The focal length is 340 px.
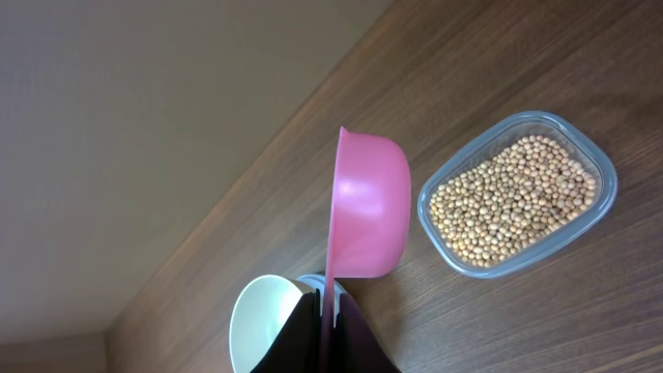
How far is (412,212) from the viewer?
0.44 metres

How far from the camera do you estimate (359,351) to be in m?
0.06

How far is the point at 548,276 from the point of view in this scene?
336 millimetres

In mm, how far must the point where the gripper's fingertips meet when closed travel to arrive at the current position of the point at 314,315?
19

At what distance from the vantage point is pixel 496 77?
1.313 feet

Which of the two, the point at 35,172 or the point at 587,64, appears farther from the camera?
the point at 35,172

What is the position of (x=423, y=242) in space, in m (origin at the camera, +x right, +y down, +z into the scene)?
(0.120, 0.072, 0.424)

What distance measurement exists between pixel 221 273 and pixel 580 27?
0.68m

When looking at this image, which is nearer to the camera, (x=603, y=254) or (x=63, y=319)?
(x=603, y=254)

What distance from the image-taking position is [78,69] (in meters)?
0.40

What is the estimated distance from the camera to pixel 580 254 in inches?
12.72

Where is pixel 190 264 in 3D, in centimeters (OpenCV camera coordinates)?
(-31.2, 17.9, 75.9)

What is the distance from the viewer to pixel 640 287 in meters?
0.29

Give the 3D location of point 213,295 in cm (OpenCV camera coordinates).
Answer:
(-23.3, 22.4, 68.4)

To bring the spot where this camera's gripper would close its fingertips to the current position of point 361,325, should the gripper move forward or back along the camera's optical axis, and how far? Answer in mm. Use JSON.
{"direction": "back", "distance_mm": 23}

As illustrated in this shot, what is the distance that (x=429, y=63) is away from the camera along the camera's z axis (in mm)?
460

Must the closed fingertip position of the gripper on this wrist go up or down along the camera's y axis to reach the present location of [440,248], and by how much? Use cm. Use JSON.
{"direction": "down", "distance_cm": 2.7}

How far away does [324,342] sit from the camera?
7.6 cm

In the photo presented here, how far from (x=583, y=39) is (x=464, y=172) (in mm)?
187

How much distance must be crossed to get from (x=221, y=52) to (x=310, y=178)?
233mm

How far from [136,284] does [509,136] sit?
899 millimetres

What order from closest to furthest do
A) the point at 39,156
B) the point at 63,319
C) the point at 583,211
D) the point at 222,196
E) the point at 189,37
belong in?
the point at 583,211, the point at 189,37, the point at 39,156, the point at 222,196, the point at 63,319

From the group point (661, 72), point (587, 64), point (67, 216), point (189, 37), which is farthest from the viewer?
point (67, 216)

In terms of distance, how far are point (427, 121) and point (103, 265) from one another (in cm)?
73.7

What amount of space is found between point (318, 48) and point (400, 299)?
0.39 metres

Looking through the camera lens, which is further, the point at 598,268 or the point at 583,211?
the point at 598,268

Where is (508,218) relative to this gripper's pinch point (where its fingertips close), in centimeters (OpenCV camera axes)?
(17.4, -0.4, 22.7)
